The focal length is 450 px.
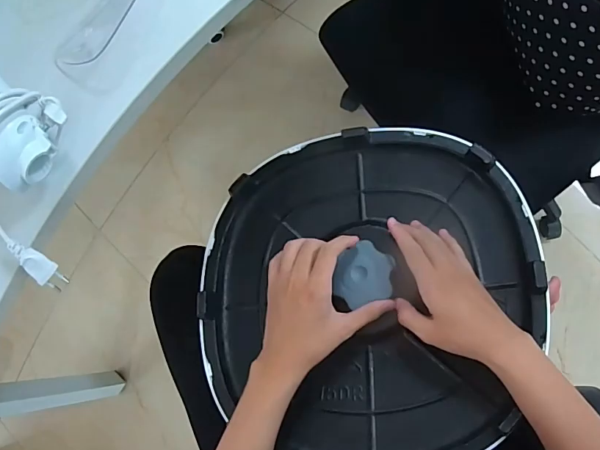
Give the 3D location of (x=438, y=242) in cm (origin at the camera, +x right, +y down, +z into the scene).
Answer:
(14.5, 1.8, 45.8)

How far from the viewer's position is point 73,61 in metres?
0.406

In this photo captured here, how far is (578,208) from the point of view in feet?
3.381

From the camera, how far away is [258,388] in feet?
1.384

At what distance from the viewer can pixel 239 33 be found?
4.127ft

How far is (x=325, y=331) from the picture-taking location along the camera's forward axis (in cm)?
43.8

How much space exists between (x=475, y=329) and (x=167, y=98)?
114.1 cm

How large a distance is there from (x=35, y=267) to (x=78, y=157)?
0.351 feet

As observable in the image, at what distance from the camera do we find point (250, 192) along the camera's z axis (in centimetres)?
56.0

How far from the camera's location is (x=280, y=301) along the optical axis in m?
0.452

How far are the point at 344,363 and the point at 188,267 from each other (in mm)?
246

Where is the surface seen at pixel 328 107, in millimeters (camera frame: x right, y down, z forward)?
(69, -316, 1182)

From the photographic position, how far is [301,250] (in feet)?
1.539

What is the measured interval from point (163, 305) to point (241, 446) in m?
0.258

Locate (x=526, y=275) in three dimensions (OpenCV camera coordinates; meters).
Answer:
(0.237, 0.050, 0.430)

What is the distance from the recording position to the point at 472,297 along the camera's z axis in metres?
0.408

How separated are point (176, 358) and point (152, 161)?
31.84 inches
